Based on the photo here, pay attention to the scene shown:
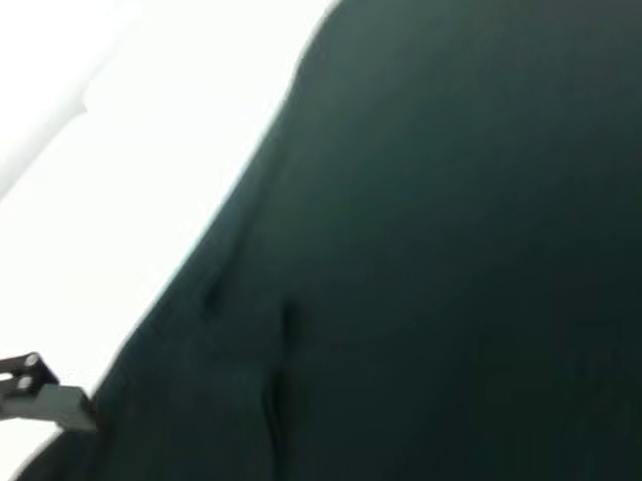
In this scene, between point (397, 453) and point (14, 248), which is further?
point (14, 248)

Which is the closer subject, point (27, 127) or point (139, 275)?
point (139, 275)

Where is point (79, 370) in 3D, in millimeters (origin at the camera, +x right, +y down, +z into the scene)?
(-175, 94, 569)

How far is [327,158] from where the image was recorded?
1.902ft

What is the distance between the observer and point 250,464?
0.433 meters

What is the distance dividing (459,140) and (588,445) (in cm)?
23.2

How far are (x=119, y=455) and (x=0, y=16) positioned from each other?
1.652 feet

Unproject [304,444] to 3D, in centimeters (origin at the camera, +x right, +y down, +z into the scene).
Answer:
(-0.9, 11.0, 42.3)

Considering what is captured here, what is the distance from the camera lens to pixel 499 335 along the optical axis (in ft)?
1.324

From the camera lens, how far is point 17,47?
2.636 feet

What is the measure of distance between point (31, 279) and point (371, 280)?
1.176 feet

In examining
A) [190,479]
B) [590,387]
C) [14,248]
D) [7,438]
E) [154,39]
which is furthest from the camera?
[154,39]

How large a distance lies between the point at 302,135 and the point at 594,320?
0.992 feet

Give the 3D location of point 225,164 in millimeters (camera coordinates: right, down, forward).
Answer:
(-80, -64, 653)

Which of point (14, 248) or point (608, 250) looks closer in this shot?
point (608, 250)

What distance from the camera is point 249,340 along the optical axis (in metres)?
0.492

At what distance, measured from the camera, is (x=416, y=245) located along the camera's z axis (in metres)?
0.475

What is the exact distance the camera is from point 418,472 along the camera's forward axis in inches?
14.94

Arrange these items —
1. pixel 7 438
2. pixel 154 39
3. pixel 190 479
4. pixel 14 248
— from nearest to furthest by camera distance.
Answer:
1. pixel 190 479
2. pixel 7 438
3. pixel 14 248
4. pixel 154 39

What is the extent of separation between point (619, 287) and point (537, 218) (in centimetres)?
6.9

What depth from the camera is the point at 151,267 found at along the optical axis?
0.608 metres

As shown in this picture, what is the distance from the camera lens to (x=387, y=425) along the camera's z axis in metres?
0.404

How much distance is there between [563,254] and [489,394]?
0.288ft
